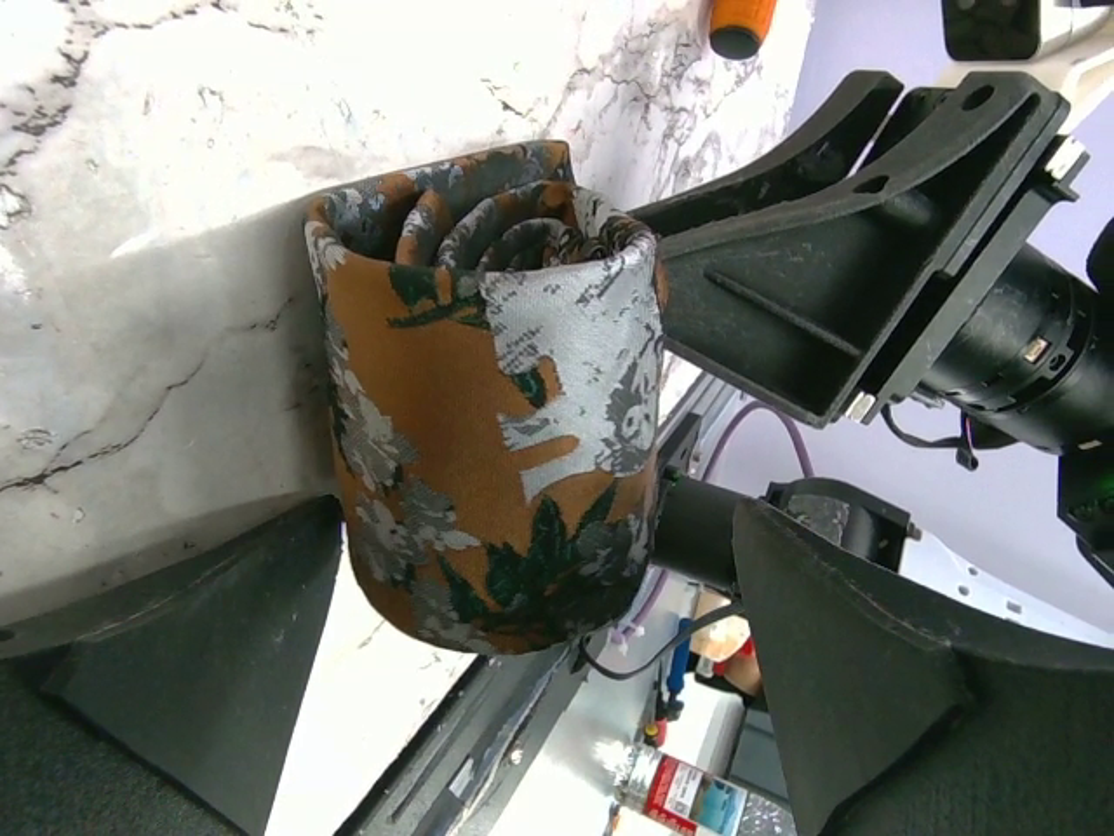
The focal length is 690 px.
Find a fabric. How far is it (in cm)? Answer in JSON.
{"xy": [493, 300], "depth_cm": 9.3}
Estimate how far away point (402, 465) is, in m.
0.110
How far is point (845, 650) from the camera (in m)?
0.090
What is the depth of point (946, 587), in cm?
37.5
